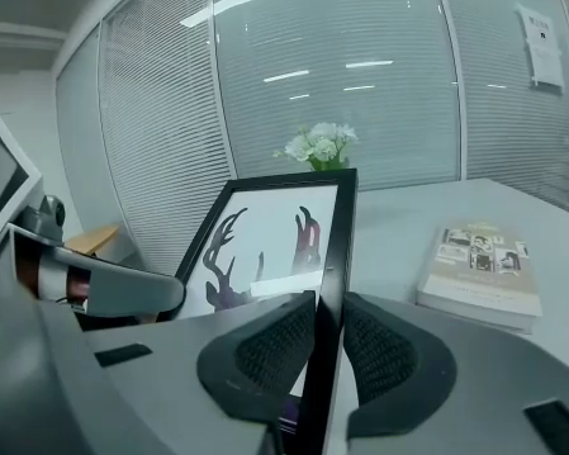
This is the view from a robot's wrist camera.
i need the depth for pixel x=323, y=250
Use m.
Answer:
0.131 metres.
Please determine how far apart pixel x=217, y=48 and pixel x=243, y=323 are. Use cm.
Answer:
109.0 centimetres.
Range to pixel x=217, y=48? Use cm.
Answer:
67.3 centimetres.
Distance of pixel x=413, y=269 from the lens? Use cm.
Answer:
29.5 centimetres.
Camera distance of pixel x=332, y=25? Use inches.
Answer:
20.1 inches.
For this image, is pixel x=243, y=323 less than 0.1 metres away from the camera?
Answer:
Yes.
